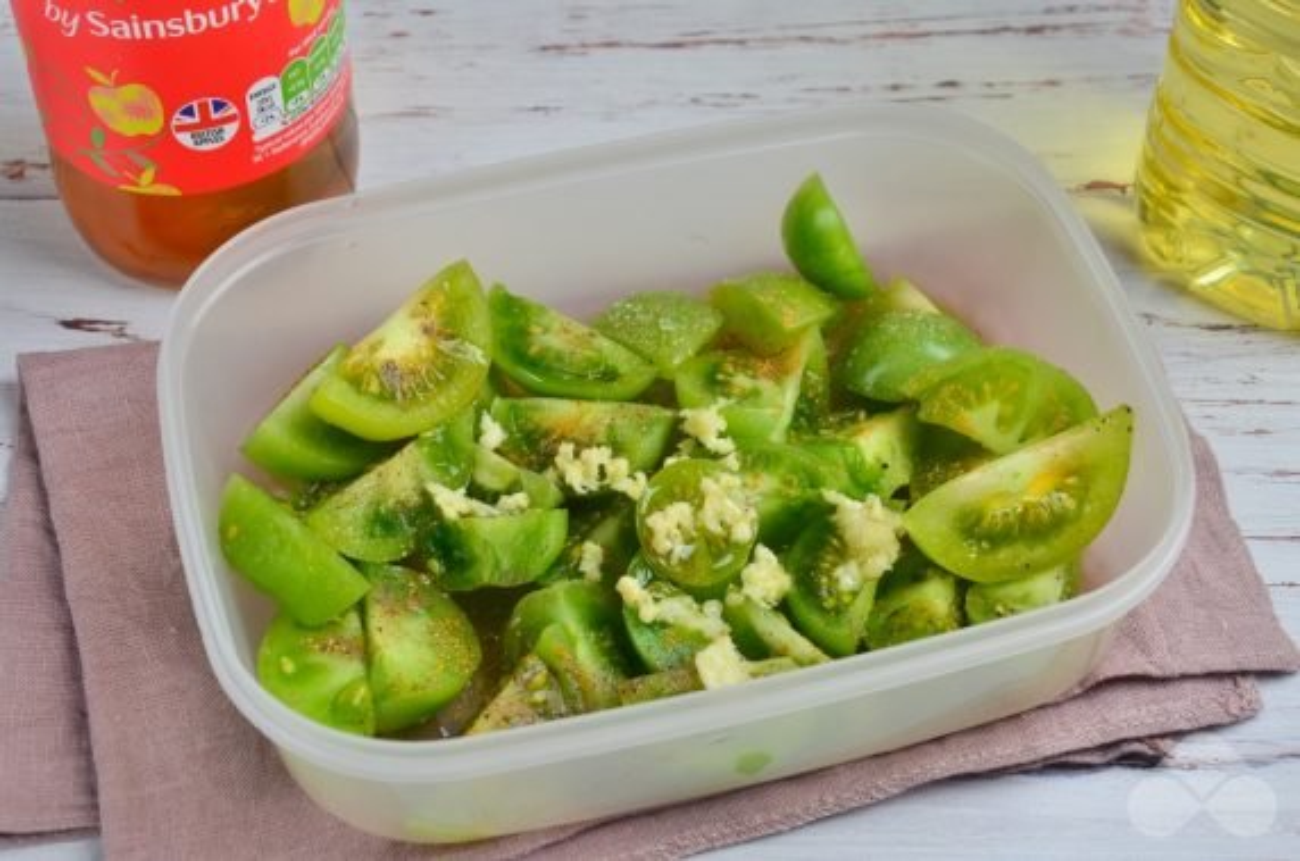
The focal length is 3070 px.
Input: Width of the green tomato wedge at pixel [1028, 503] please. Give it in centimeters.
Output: 2.5 centimeters
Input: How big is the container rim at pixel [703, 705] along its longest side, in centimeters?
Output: 19.2 centimeters
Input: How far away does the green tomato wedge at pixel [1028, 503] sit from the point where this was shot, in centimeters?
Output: 62.1 centimeters
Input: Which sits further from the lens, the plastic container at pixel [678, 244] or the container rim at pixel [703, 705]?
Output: the plastic container
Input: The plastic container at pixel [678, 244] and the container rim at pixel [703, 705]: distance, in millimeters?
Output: 150 millimeters
